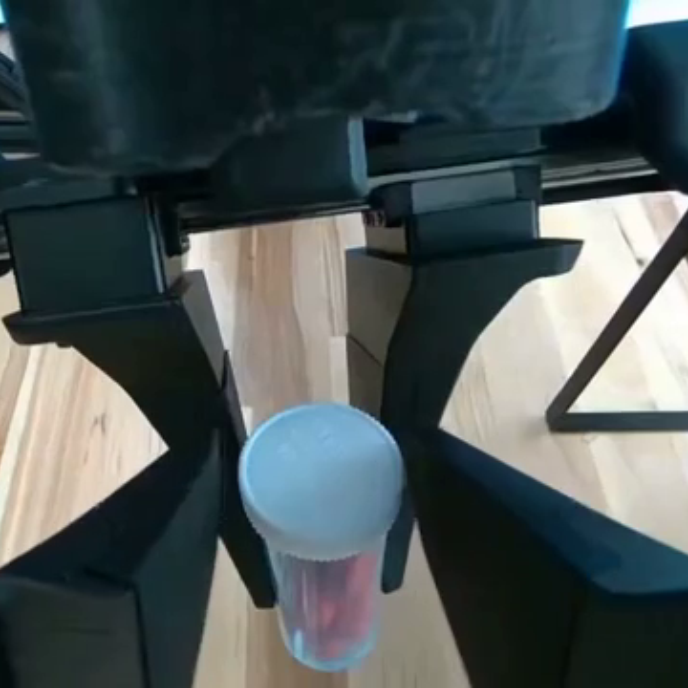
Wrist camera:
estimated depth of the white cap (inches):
3.9
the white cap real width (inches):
1.0
